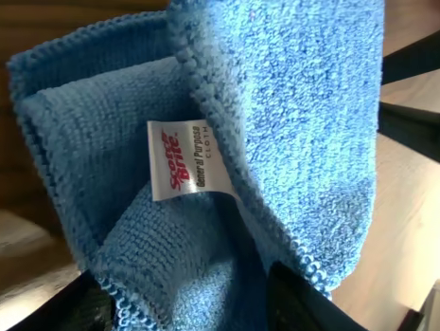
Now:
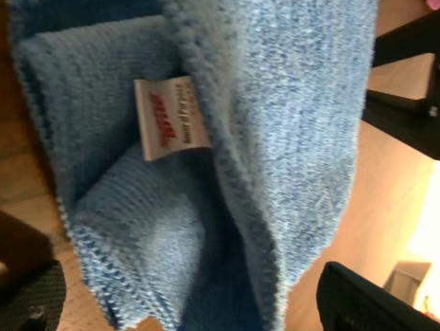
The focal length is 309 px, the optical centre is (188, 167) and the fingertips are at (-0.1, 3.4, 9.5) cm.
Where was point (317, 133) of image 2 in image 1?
[329, 159]
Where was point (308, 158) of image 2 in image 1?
[319, 184]
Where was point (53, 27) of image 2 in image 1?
[53, 82]
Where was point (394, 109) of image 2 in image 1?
[417, 123]
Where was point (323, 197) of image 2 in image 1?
[339, 223]
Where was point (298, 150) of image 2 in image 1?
[309, 178]
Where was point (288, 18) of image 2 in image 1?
[296, 50]
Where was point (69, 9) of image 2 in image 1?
[68, 63]
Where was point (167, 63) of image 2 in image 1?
[166, 106]
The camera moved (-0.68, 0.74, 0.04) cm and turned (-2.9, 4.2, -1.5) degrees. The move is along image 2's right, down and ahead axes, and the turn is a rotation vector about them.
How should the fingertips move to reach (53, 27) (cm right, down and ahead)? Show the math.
Match in image 1: (53, 82)
Lens distortion: small
Without the rotation = (53, 82) rotated by (2.9, -4.2, 1.5) degrees = (25, 57)
Shift in y = 57 - 27 = 30 px
Pixels from centre = 57 - 167 = -110 px
Depth = (focal length * move down - pixels from centre * move ahead) / shift = (309 * 0.74 - (-110) * 0.04) / 30 = (228.66 - (-4.4)) / 30 = 233.06 / 30 = 7.8 cm
Right of the camera = (x - centre x) * depth / focal length = (53 - 188) * 7.8 / 309 = -3.4 cm
Down from the camera = (y - centre y) * depth / focal length = (27 - 167) * 7.8 / 309 = -3.5 cm
From the fingertips = (right, down, depth) - fingertips = (-3.4, -3.5, 7.8) - (-0.1, 3.4, 9.5) = (-3.3, -6.9, -1.7) cm
Between the fingers? no
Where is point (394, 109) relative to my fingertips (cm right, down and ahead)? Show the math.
Match in image 1: (417, 123)
Lens distortion: small
Without the rotation = (417, 123) rotated by (2.9, -4.2, 1.5) degrees = (386, 115)
Shift in x = 386 - 394 = -8 px, too small to triangulate
Estimated depth ≈ 16.3 cm
Right of the camera = (x - centre x) * depth / focal length = (394 - 188) * 16.3 / 309 = 10.9 cm
Down from the camera = (y - centre y) * depth / focal length = (109 - 167) * 16.3 / 309 = -3.1 cm
From the fingertips = (right, down, depth) - fingertips = (10.9, -3.1, 16.3) - (-0.1, 3.4, 9.5) = (11.0, -6.5, 6.8) cm
Between the fingers? no
